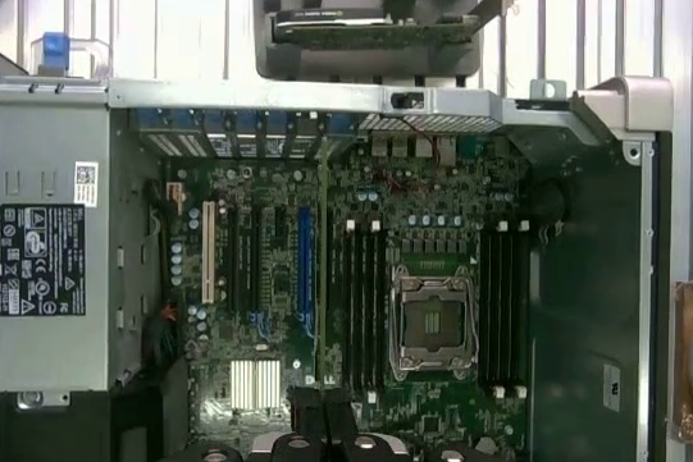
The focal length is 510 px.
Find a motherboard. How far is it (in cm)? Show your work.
Location: (365, 271)
Edges: (172, 293), (526, 296)
Size in pixels = √((526 - 172)² + (296 - 293)²) = 354 px
Actual size ≈ 31.6 cm
Depth = focal length · actual size / size in pixels = 510 · 31.6 / 354 = 45.5 cm
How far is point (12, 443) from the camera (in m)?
0.284
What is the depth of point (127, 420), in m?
0.300
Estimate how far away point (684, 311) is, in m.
0.490
